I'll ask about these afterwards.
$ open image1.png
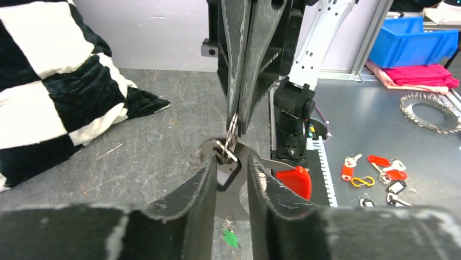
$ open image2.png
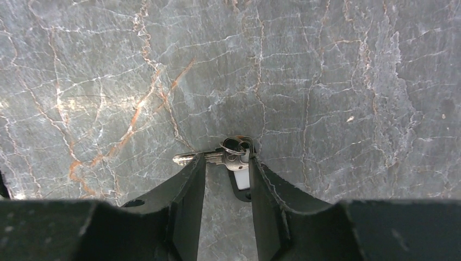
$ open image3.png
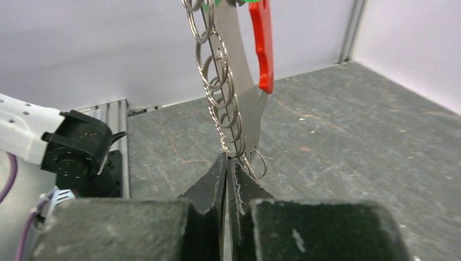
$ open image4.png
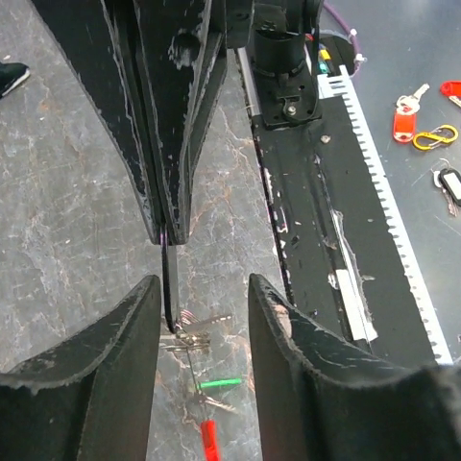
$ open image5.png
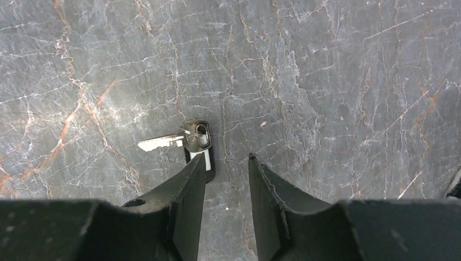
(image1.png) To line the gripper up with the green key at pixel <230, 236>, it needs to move 0.4 centimetres left.
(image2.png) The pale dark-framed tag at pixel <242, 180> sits 2.5 centimetres from the gripper's fingertips.
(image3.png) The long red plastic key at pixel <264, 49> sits 6.9 centimetres from the gripper's fingertips.
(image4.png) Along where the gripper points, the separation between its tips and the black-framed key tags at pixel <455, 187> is 22.5 centimetres.
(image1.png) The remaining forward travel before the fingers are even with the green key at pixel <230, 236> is 3.9 centimetres.
